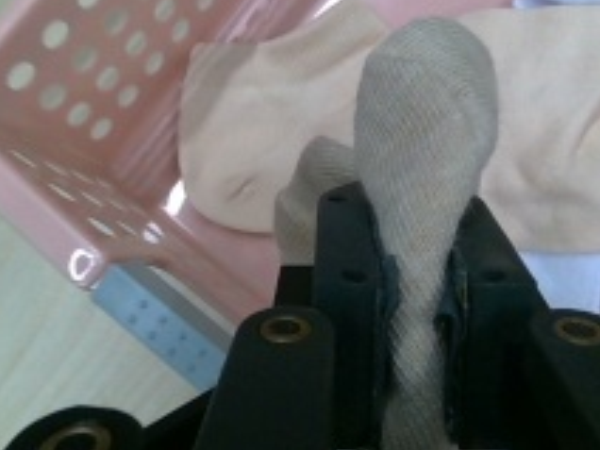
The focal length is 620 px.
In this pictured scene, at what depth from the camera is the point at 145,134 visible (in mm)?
234

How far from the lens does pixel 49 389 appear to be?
0.765 feet

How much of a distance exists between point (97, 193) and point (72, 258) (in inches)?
1.87

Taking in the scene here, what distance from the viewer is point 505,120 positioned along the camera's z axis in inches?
7.60

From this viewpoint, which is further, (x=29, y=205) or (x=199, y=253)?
(x=199, y=253)

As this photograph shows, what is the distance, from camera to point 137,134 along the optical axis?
0.763ft

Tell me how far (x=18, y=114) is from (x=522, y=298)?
0.155 metres

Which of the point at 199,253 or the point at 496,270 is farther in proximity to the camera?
the point at 199,253

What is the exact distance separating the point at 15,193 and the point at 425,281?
4.36 inches

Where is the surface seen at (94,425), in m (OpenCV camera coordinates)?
(-0.020, 0.020, 0.063)

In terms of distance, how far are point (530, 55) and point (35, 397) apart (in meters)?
0.212

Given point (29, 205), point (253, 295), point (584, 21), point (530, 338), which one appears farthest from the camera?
point (253, 295)

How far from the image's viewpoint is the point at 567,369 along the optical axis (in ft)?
0.212

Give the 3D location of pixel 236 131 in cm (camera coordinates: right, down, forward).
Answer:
(-2.3, -3.4, 22.7)

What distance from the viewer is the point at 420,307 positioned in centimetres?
8.7

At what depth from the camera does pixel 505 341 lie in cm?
7.9

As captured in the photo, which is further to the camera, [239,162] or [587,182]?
[239,162]

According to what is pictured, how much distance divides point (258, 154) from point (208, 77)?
0.034m

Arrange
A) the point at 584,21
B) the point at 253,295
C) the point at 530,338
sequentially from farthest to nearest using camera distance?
the point at 253,295
the point at 584,21
the point at 530,338

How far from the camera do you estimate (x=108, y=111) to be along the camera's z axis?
0.706 ft

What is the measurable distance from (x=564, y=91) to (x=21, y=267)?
0.205 meters

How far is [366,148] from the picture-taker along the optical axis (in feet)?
0.319

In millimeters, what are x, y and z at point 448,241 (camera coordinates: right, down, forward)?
(22, 3, 91)
